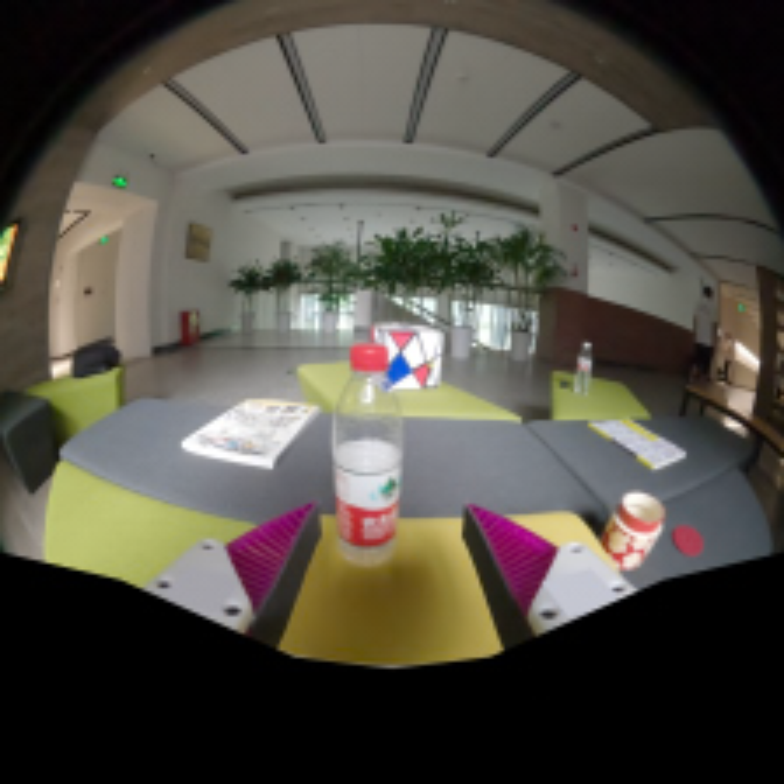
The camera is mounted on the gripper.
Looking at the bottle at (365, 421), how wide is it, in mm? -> 58 millimetres
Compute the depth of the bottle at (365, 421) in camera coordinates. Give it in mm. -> 250 millimetres
